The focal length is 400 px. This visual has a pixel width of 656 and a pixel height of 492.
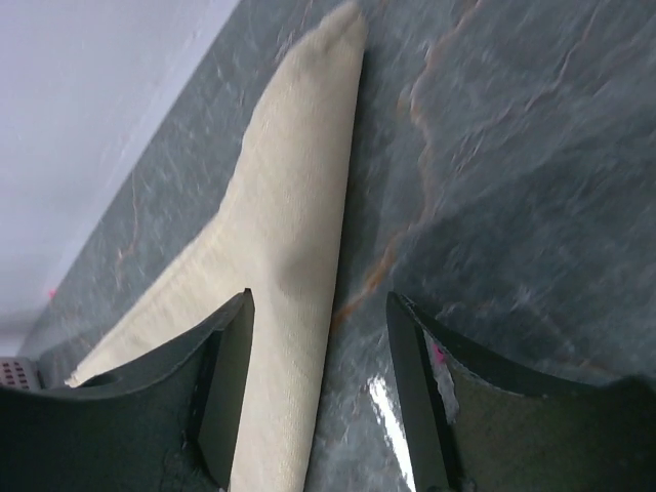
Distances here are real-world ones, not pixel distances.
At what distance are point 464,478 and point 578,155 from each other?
0.089 metres

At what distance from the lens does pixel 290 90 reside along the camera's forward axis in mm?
155

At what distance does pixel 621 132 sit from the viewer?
0.103 meters

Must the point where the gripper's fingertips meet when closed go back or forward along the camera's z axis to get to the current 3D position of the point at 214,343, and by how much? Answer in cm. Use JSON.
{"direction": "back", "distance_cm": 5.1}

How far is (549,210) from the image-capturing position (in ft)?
0.379

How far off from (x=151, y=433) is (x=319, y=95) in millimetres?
124

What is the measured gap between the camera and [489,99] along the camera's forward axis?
124 millimetres

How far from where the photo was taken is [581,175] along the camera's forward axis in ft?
0.359

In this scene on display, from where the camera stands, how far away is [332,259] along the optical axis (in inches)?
6.54

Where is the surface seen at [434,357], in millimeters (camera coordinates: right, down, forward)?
(25, 25, 91)

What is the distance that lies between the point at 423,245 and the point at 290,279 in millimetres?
59

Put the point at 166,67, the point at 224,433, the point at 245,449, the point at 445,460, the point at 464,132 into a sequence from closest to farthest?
the point at 445,460, the point at 224,433, the point at 464,132, the point at 245,449, the point at 166,67

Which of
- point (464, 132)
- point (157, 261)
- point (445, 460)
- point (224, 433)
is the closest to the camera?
point (445, 460)

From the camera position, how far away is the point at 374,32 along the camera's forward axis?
0.491ft

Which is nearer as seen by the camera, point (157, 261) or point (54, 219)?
point (157, 261)

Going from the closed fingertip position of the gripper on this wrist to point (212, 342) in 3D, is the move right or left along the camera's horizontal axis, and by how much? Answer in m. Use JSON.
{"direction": "left", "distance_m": 0.026}

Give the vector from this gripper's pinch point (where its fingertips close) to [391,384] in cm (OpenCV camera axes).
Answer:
(2.8, 3.4, 1.0)

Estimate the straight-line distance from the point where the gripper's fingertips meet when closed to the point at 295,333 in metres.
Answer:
0.035

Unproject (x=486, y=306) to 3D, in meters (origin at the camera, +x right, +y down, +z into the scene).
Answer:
(0.052, 0.020, 0.130)

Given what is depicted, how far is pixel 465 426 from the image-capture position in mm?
70

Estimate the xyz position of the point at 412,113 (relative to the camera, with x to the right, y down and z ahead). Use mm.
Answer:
(31, -48, 142)

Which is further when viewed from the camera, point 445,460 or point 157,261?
point 157,261

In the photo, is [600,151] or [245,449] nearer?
[600,151]

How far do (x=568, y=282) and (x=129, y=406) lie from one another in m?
0.114

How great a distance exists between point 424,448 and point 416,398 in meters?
0.012

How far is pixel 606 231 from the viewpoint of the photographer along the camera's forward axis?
10.7 cm

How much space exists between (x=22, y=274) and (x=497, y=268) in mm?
499
